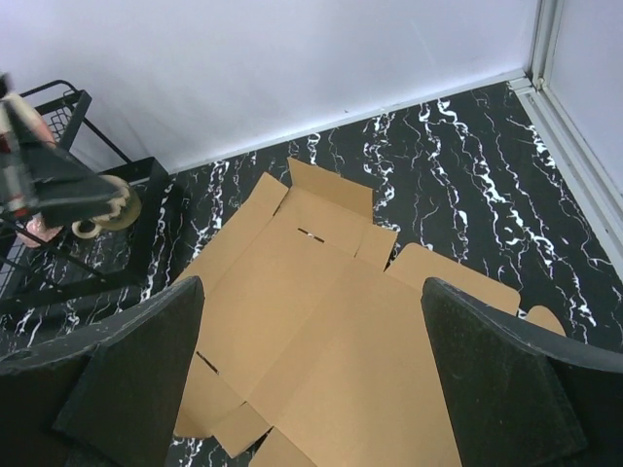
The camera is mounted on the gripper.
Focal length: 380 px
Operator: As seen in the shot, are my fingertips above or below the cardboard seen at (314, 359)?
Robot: Above
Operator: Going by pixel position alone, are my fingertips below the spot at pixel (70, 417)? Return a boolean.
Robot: False
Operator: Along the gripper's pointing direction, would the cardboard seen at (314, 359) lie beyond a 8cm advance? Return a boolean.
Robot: True
